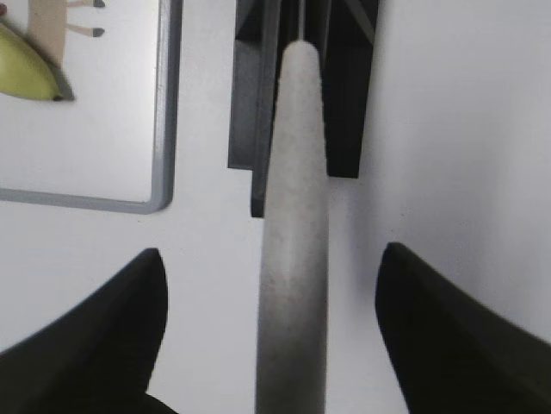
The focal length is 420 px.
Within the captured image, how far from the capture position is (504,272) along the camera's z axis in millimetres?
259

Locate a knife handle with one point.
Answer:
(294, 259)

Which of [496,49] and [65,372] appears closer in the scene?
[65,372]

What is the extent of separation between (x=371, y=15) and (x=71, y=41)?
0.170 meters

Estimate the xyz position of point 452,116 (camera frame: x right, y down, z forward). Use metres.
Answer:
(0.100, -0.043, 0.244)

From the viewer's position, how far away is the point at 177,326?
28.3 centimetres

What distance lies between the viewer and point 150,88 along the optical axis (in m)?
0.247

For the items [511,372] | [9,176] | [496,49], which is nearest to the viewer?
[511,372]

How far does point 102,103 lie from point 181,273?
11.5cm

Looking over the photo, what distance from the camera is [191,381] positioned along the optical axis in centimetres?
29.0

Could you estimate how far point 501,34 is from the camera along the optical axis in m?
0.233

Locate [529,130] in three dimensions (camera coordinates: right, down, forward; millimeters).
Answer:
(143, -34, 242)

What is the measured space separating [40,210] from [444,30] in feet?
0.875

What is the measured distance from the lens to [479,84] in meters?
0.239

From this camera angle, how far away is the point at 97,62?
246 millimetres

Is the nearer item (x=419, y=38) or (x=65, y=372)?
(x=65, y=372)

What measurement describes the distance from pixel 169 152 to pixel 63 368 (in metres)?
0.201

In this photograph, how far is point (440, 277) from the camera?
0.324 feet
